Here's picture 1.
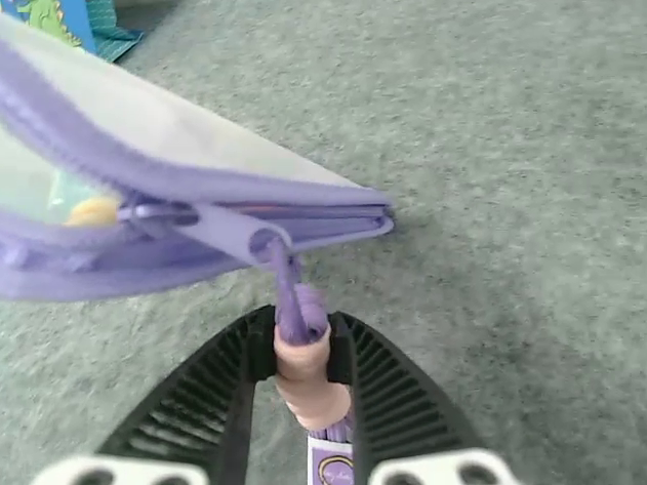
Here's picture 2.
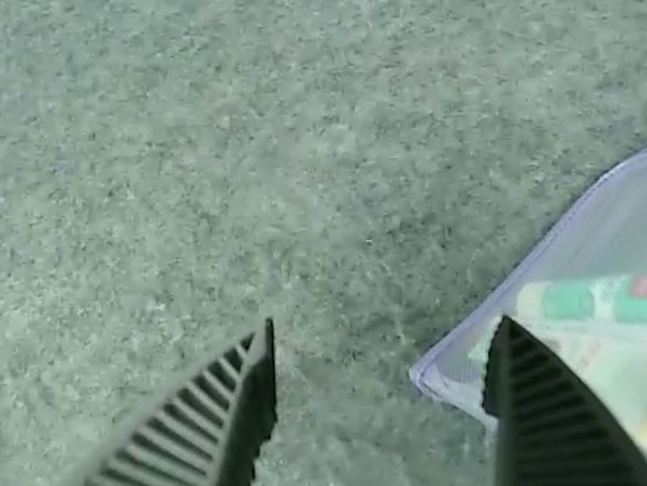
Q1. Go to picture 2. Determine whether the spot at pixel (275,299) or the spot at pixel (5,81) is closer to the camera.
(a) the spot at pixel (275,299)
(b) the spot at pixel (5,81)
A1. a

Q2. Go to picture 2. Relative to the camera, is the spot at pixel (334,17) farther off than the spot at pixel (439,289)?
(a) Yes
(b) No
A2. a

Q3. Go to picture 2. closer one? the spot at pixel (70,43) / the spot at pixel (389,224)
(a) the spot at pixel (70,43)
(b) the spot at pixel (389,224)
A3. b

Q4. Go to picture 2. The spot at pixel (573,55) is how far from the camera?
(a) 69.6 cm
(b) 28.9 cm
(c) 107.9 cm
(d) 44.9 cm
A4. b

